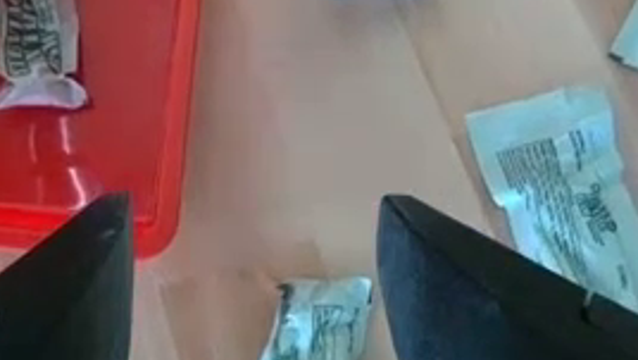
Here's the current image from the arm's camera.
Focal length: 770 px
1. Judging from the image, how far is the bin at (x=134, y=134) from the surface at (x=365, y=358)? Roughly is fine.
8cm.
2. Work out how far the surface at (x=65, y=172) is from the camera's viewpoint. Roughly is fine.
21cm.
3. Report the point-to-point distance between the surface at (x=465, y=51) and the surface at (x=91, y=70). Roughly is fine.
10cm.
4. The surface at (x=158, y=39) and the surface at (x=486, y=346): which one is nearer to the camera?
The surface at (x=486, y=346).
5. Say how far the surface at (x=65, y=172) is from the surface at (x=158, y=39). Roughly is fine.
5cm.
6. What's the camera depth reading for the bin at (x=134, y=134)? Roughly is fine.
21cm.
